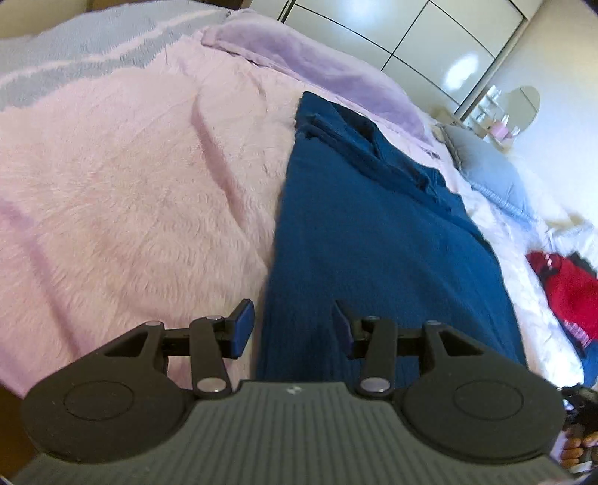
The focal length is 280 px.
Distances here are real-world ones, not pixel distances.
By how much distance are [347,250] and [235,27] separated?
582mm

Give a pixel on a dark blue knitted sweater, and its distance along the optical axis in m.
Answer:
(373, 231), 0.273 m

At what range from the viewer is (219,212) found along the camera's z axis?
205mm

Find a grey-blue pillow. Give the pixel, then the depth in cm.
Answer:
(493, 175), 75.3 cm

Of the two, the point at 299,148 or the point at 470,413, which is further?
the point at 299,148

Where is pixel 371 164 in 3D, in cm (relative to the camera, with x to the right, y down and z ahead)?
(11.1, -11.6, 39.1)

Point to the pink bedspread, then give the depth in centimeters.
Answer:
(131, 209), 17.5 centimeters

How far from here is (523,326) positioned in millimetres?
354

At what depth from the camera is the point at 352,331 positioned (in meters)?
0.097

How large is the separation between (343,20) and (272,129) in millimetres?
1675

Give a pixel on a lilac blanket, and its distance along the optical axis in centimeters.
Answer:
(317, 71), 57.6 centimeters

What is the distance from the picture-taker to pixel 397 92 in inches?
26.54

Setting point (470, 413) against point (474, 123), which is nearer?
point (470, 413)

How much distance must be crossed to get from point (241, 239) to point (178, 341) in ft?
0.363

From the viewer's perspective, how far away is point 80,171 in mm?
171

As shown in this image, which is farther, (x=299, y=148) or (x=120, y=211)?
(x=299, y=148)

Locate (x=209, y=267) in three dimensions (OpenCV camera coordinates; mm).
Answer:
(-55, 16, 170)

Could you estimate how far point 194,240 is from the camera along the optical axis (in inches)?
7.09

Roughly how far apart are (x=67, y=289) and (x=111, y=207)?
0.073 metres

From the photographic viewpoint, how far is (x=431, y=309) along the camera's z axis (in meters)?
0.229

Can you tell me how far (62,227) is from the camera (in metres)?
0.136
